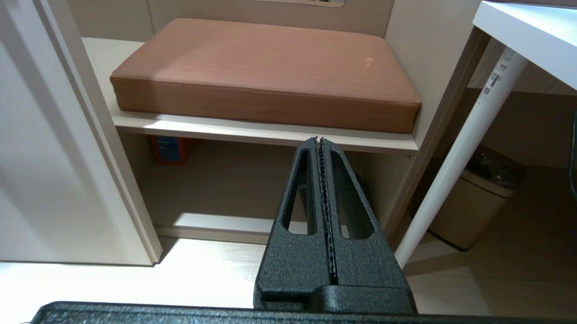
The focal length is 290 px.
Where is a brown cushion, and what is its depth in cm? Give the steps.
Position in the image: (217, 69)
Edges: (124, 61), (411, 85)
Apparent span = sqrt((411 - 124)^2 + (85 - 61)^2) = 288 px
Actual span ≈ 67.6 cm
Distance = focal length * actual span / apparent span = 290 * 67.6 / 288 = 68.1 cm
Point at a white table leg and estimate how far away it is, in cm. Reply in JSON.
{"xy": [511, 63], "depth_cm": 43.7}
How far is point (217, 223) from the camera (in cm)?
90.2
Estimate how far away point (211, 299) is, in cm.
78.5
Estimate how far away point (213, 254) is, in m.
0.89
